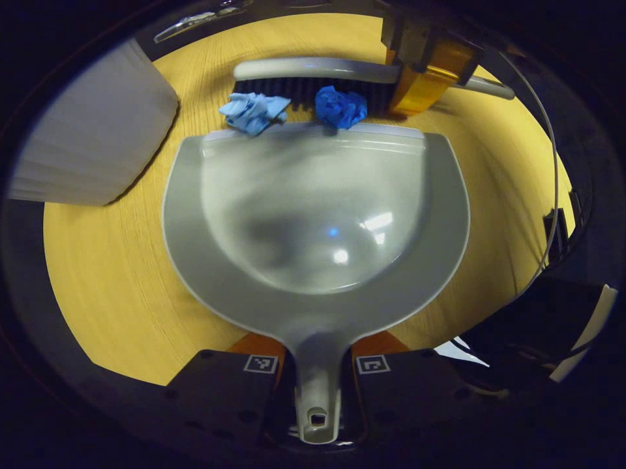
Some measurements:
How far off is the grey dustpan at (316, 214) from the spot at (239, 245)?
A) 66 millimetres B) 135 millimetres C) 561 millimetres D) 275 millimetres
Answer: A)
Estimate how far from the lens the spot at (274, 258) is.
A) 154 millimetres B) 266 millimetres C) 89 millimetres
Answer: A)
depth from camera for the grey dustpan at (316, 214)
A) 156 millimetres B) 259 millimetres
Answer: A)
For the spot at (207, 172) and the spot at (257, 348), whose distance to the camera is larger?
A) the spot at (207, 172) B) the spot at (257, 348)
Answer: A)
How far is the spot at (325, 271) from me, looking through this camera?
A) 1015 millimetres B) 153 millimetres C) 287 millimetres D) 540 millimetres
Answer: B)
